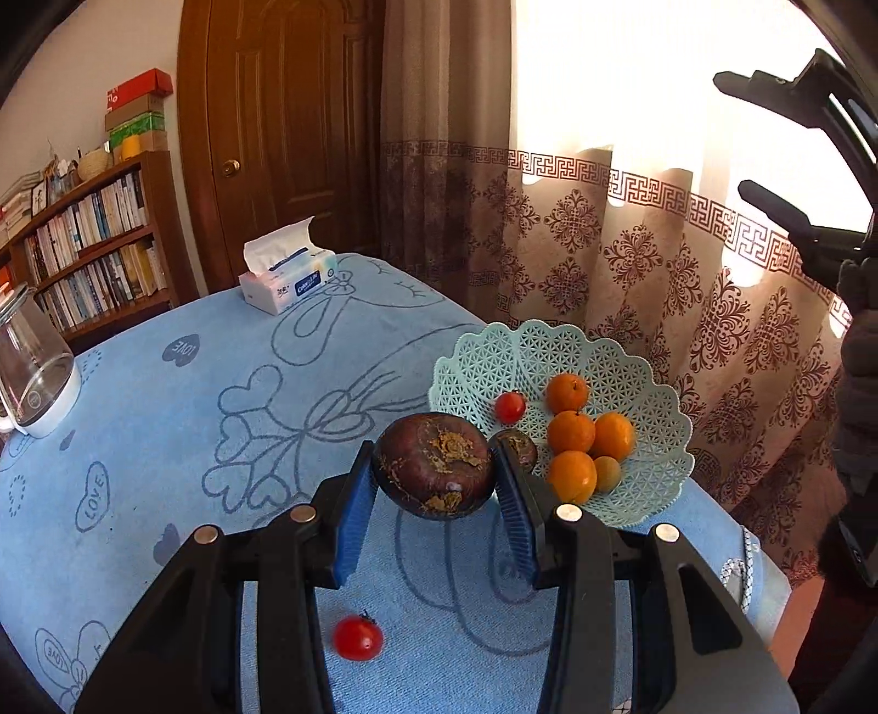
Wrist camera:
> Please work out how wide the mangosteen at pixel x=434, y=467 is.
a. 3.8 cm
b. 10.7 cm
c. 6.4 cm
a
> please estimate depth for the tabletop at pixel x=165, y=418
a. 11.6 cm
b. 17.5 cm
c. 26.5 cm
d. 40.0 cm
c
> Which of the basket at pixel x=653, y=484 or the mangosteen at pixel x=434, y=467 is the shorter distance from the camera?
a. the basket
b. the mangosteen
b
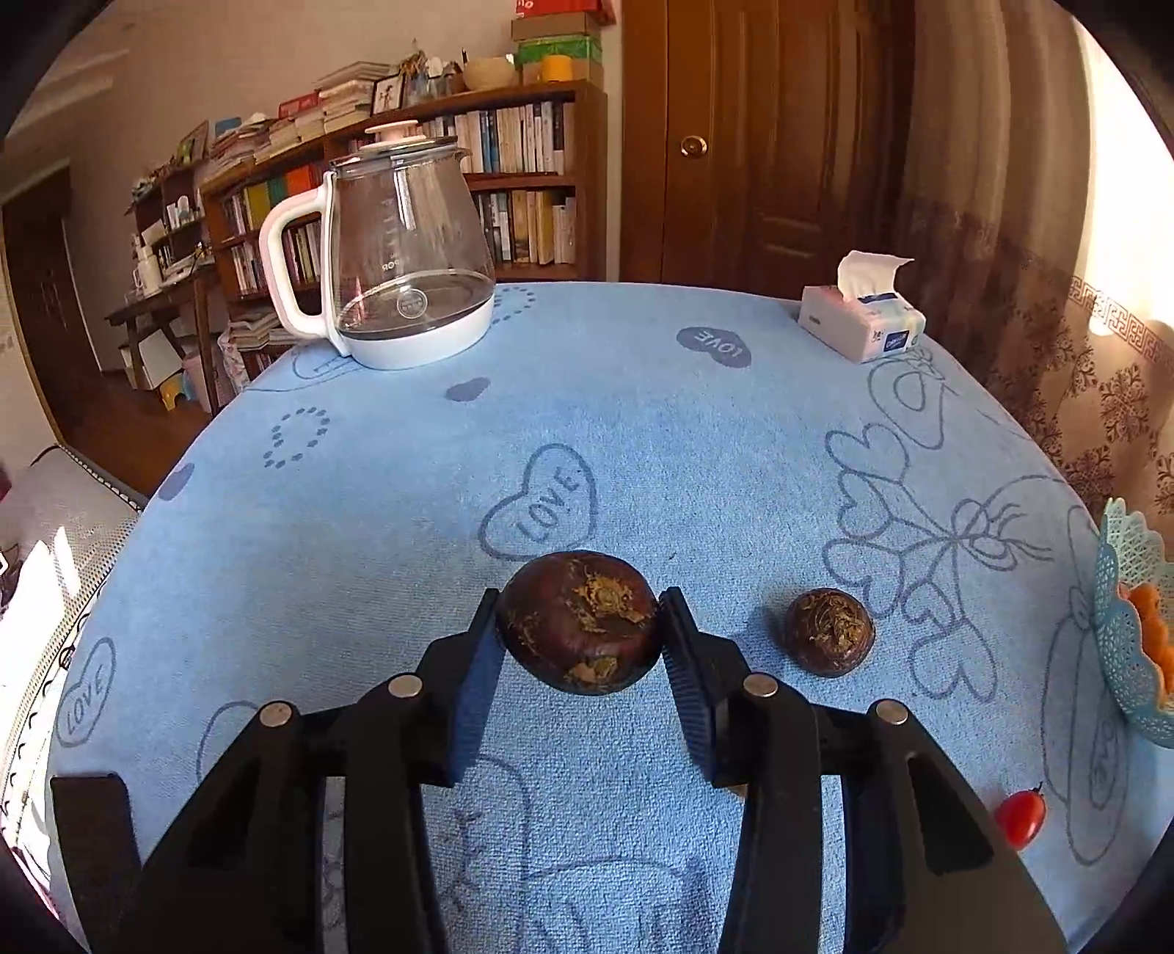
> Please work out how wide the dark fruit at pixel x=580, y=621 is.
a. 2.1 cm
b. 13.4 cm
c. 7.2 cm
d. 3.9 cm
d
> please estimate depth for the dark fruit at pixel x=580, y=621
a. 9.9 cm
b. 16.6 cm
a
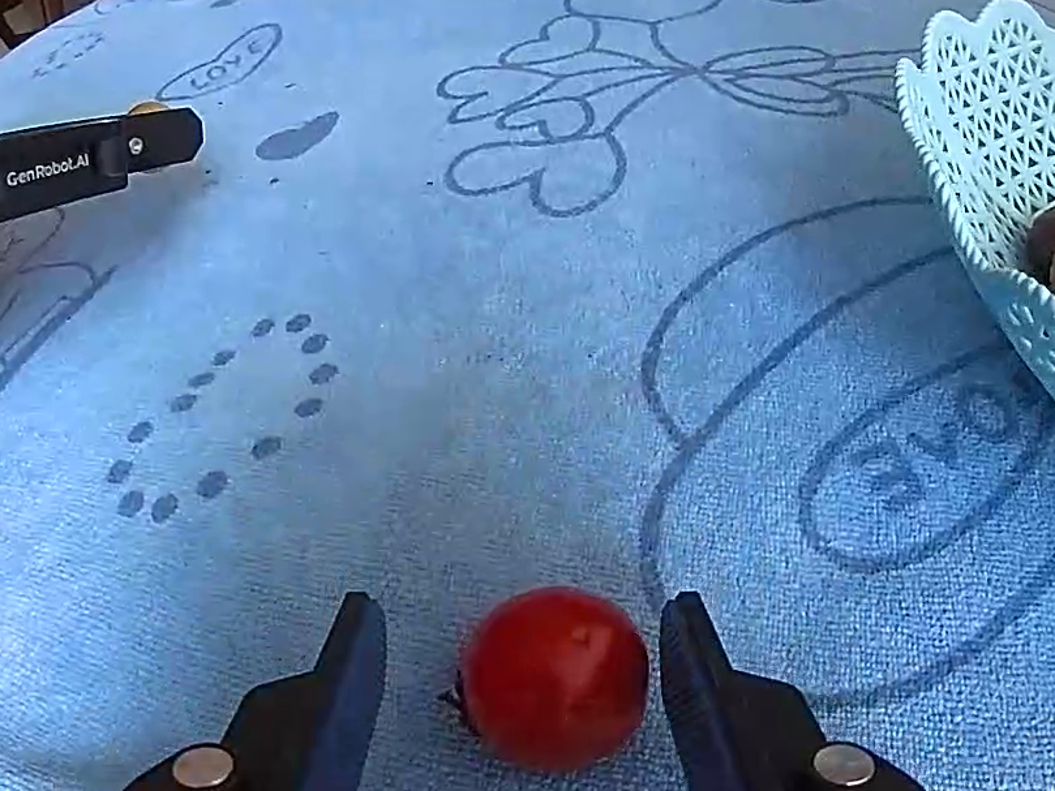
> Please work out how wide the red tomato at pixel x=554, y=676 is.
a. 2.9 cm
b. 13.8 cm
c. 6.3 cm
a
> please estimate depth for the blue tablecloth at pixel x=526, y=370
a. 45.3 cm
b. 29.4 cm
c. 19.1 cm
c
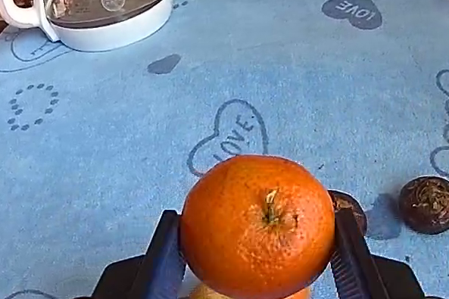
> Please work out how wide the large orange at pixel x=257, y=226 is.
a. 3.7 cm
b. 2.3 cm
a
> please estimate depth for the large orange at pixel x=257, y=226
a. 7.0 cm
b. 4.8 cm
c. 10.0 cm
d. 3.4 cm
c
